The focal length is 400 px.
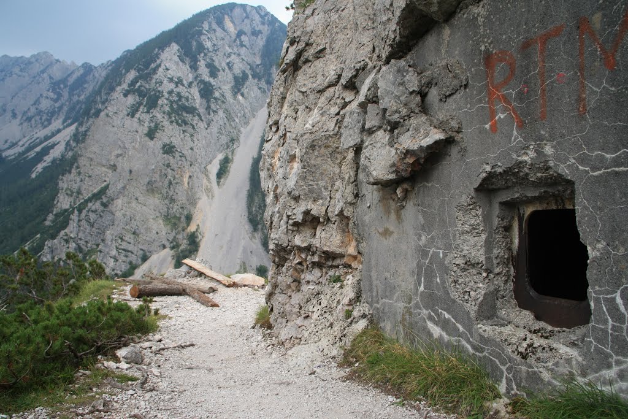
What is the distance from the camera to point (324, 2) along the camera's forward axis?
24.4ft

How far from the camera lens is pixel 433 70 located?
431cm

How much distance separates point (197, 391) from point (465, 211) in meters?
3.73

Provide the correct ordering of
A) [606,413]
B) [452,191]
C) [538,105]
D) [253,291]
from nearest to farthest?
[606,413], [538,105], [452,191], [253,291]

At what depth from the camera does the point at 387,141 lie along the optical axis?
183 inches

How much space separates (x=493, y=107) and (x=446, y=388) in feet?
8.50

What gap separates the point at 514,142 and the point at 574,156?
1.69 ft

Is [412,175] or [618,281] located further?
[412,175]

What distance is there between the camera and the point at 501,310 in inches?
151

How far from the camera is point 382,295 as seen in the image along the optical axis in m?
5.09

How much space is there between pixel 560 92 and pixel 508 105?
44 centimetres

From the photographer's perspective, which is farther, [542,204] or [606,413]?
[542,204]

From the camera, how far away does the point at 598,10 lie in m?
2.92

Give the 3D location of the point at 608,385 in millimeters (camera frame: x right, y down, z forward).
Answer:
(2063, 1232, 2816)

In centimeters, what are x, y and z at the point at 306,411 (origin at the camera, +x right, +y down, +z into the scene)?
(-8, 200, 398)

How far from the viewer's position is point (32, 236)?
156 feet

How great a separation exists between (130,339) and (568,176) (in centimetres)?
661

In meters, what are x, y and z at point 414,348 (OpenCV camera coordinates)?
(1.12, 1.54, 4.46)

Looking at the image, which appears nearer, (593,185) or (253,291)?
(593,185)

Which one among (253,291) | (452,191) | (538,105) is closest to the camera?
(538,105)

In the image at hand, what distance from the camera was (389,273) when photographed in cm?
498

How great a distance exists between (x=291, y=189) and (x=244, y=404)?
3445mm

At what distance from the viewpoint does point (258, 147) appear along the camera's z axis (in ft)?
205
